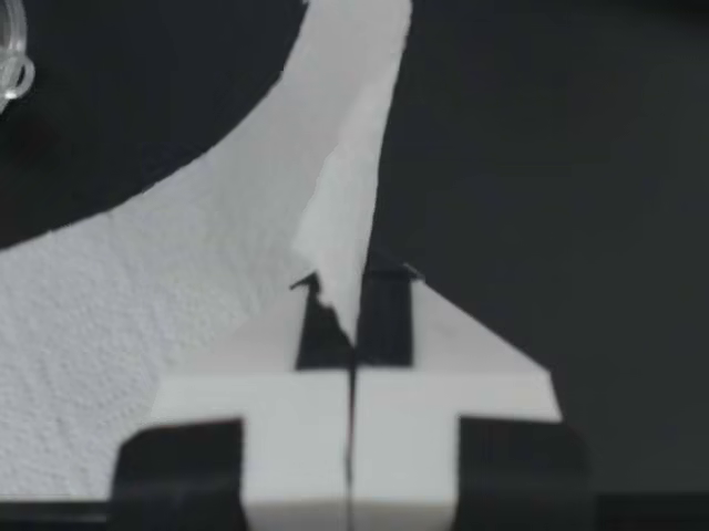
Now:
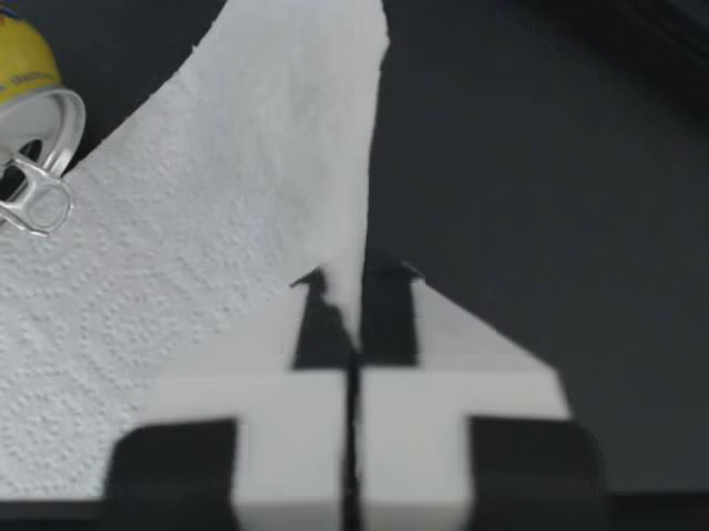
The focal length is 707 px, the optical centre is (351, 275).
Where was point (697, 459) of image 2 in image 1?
[587, 161]
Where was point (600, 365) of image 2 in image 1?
[489, 118]
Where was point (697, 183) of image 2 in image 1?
out of view
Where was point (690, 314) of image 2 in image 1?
[543, 70]
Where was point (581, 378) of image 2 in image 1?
[477, 131]
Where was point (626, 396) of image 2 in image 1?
[516, 134]
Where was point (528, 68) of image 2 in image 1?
out of view
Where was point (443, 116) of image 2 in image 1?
out of view
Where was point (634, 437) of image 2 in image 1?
[533, 159]
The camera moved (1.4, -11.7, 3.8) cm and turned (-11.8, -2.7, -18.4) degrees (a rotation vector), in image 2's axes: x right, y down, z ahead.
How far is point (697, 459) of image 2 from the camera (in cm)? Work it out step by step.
Same point in image 1: (587, 161)
Lens distortion: small
Without the rotation = (587, 161) rotated by (11.8, 2.7, 18.4) degrees = (686, 97)
Shift in y = 97 - 459 = -362 px
Pixels from centre = 97 - 275 = -178 px
Depth = (focal length * move down - pixels from centre * move ahead) / shift = (707 * (-11.7) - (-178) * 3.8) / (-362) = (-8271.9 - (-676.4)) / (-362) = -7595.5 / (-362) = 21.0 cm
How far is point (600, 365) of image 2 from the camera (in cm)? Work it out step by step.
Same point in image 1: (489, 118)
Lens distortion: small
Without the rotation = (489, 118) rotated by (11.8, 2.7, 18.4) degrees = (604, 18)
Shift in y = 18 - 365 = -347 px
Pixels from centre = 18 - 275 = -257 px
Depth = (focal length * move down - pixels from centre * move ahead) / shift = (707 * (-11.7) - (-257) * 3.8) / (-347) = (-8271.9 - (-976.6)) / (-347) = -7295.3 / (-347) = 21.0 cm
